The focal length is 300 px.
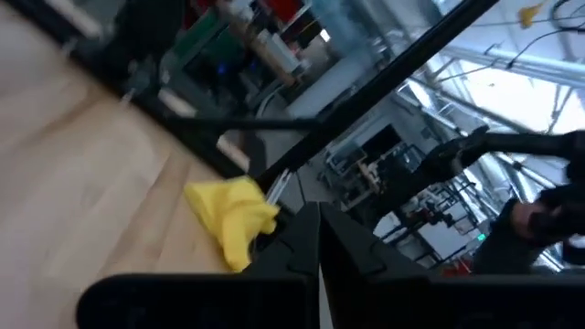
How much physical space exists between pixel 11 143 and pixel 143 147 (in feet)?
0.594

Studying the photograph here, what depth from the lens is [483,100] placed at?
3.934 m

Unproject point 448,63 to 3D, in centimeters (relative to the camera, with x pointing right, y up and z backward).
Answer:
(210.9, 142.5, -403.5)

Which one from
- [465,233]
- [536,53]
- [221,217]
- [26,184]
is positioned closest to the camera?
[26,184]

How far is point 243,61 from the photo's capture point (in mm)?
2600

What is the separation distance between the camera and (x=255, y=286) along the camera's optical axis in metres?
0.035

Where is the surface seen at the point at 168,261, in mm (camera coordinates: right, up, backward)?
(-156, -117, -365)

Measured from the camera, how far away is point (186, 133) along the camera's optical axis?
1.931 ft

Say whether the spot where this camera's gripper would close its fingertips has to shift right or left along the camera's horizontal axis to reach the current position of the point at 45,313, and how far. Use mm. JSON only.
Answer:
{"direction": "left", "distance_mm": 207}

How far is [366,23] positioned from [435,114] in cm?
173.0

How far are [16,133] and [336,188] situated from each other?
4248 mm

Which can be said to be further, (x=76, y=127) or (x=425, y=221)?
(x=425, y=221)

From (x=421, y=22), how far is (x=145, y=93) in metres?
4.158

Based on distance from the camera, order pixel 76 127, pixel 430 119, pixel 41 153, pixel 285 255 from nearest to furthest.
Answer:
pixel 285 255
pixel 41 153
pixel 76 127
pixel 430 119

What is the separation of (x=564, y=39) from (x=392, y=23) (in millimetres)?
2263

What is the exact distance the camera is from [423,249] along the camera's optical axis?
4017mm

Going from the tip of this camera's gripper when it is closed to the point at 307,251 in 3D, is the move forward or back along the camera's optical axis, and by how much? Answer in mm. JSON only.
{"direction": "back", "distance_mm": 41}

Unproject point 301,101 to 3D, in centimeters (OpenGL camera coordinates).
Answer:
(10.1, 103.3, -468.7)

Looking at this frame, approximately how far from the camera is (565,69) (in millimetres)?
2500

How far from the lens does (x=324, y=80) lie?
179.69 inches

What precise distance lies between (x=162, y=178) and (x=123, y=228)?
131 millimetres

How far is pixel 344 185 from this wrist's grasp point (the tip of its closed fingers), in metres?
4.390

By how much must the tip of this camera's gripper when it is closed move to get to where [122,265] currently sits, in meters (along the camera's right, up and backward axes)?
(-0.192, -0.085, -0.202)

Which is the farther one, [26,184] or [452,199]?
[452,199]

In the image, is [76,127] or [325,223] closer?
[325,223]

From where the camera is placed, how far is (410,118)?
4.595m

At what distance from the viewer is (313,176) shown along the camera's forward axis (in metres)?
4.350
